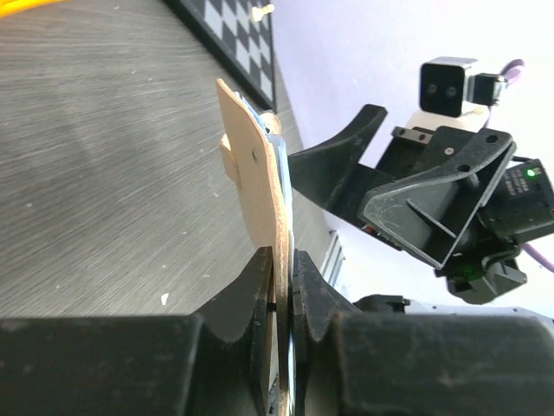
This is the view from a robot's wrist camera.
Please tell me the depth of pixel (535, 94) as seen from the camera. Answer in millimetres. approx. 640 mm
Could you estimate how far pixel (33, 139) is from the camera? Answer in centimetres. approx. 24.0 cm
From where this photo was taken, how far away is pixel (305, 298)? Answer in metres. approx. 0.091 m
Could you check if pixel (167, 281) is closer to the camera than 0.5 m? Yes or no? yes
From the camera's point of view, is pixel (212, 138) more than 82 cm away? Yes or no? no
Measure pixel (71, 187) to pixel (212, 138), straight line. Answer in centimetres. approx. 20.6 cm
